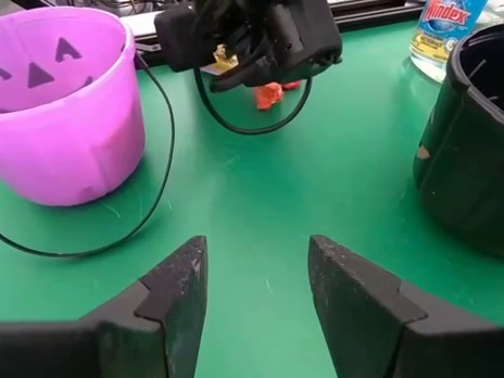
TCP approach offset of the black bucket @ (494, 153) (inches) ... 5.2
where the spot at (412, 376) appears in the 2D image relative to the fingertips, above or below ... below
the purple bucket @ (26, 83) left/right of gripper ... left
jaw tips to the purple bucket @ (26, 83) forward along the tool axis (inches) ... 11.7
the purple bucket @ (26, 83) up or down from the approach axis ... up
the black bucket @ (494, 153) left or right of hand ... right
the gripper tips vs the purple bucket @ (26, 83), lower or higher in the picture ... lower
